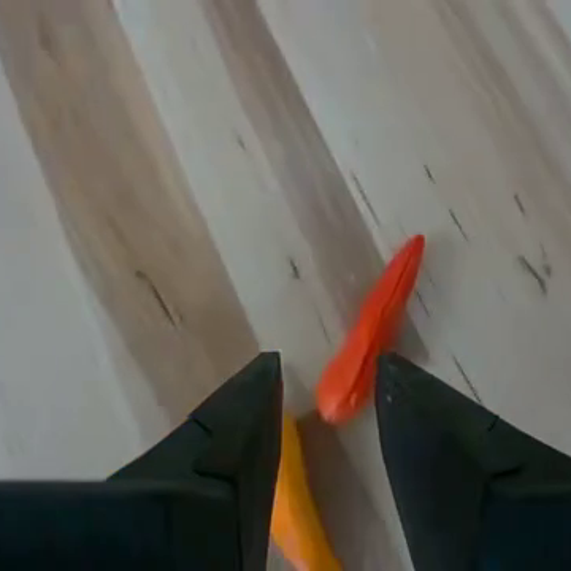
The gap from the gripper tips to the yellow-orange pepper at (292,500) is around 4.7 cm.
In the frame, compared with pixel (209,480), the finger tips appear higher.
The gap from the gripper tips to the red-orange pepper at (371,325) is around 3.6 cm.
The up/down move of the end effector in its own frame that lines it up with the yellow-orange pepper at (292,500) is 4.4 cm down.
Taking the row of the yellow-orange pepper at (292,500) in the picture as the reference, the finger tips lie above it.
